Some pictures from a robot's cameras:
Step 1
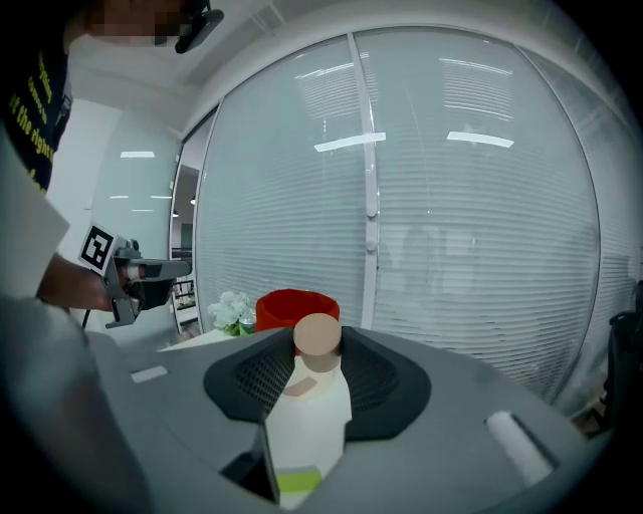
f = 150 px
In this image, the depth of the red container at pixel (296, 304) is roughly 0.390 m.
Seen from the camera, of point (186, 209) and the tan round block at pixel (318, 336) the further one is point (186, 209).
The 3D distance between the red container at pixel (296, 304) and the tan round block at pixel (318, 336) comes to 0.309 m.
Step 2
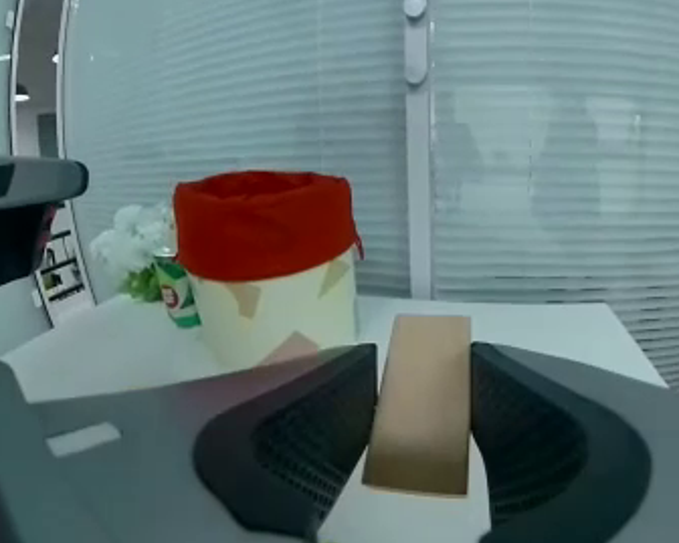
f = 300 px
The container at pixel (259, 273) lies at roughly 0.265 m from the camera.
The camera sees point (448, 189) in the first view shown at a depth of 0.323 m.
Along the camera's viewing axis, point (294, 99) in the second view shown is 0.452 m out.
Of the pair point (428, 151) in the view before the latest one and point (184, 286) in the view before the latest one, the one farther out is point (184, 286) in the view before the latest one.
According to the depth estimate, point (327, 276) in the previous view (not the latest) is 0.486 m from the camera.
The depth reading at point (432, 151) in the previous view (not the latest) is 0.331 m.
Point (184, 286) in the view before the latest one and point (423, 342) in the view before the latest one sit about 2.569 m from each other.
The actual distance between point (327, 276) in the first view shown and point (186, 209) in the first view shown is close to 2.344 m.
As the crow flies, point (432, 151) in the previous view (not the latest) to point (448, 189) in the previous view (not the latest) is 0.126 m.
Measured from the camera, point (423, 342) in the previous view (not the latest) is 0.356 m away.
